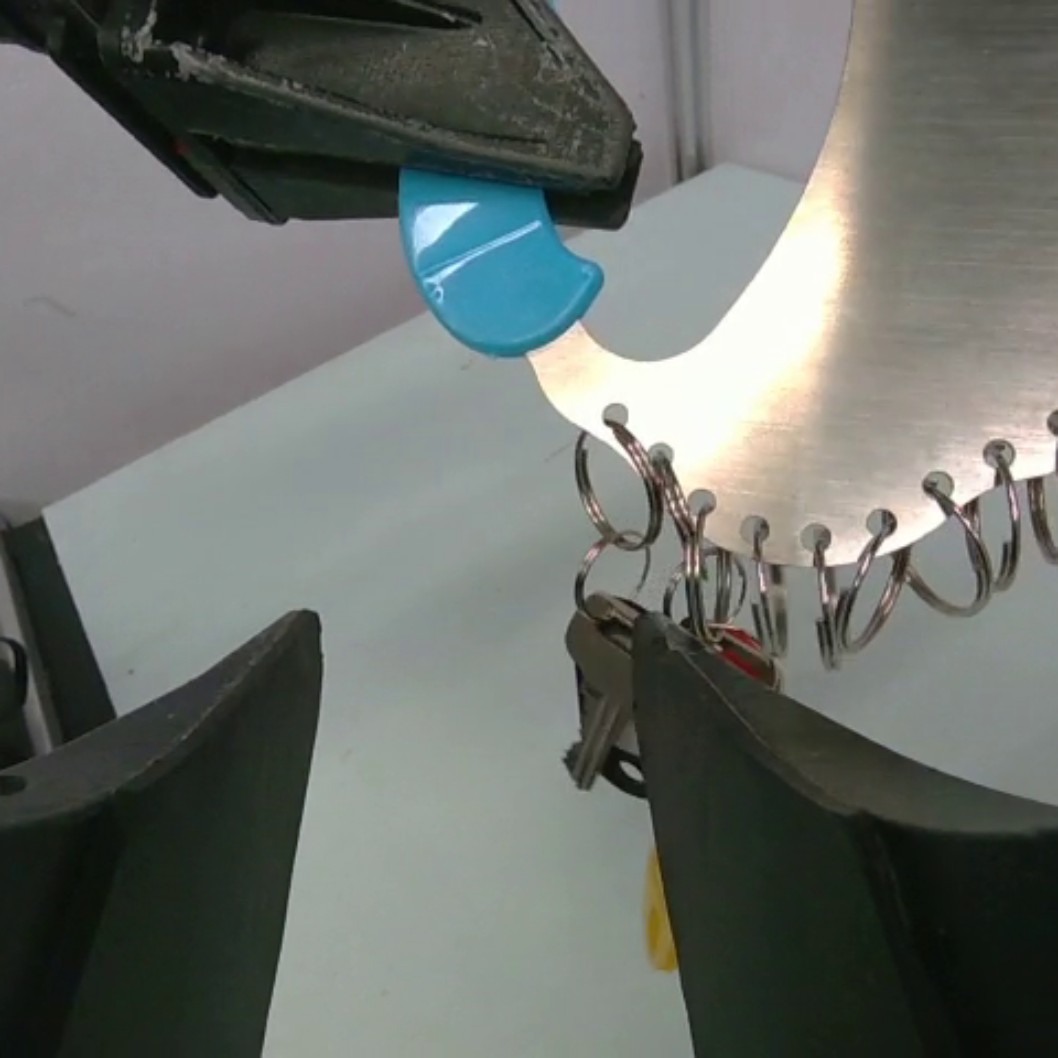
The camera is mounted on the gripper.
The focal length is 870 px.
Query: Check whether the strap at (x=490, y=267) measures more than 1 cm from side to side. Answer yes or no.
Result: yes
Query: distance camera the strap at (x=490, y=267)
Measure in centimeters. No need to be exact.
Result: 14 cm
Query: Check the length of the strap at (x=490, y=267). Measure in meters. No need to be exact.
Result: 0.04 m
